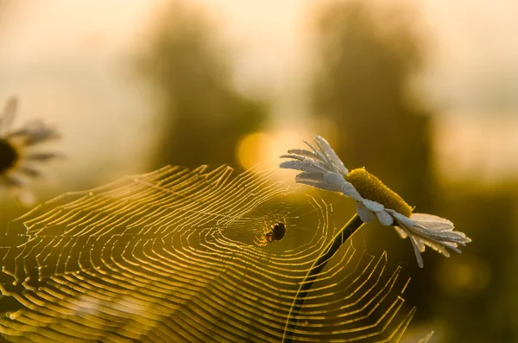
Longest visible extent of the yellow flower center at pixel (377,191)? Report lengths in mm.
18

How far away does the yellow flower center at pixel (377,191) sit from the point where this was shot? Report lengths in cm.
19.7

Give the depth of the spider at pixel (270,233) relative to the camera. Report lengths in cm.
18.1

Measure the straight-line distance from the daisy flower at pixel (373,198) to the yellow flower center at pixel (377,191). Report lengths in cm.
0.3

